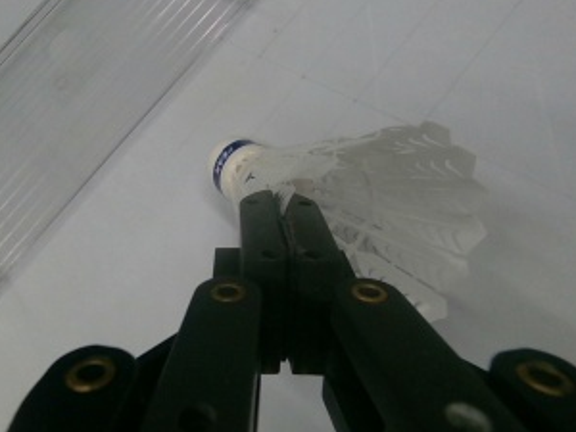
pixel (287,225) vs pixel (2,273), which is further away
Pixel (2,273).

pixel (363,375) vs pixel (475,72), which is further away
Pixel (475,72).

pixel (363,361) vs pixel (273,41), which is further away
Pixel (273,41).

Pixel (98,271) — depth?
19.0cm.

